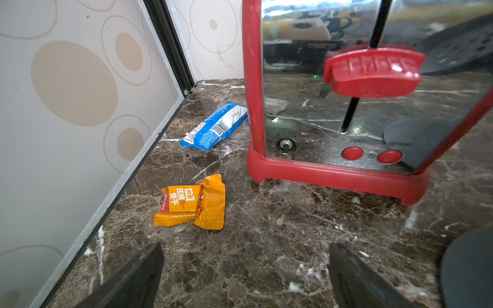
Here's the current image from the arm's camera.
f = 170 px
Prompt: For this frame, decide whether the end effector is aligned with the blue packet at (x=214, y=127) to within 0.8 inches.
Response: No

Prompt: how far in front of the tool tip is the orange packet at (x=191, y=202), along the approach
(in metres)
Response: Around 0.086 metres to go.

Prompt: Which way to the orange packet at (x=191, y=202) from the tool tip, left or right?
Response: For the orange packet at (x=191, y=202), it's left.

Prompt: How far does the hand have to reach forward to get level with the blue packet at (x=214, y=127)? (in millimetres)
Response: 193 millimetres in the pointing direction.

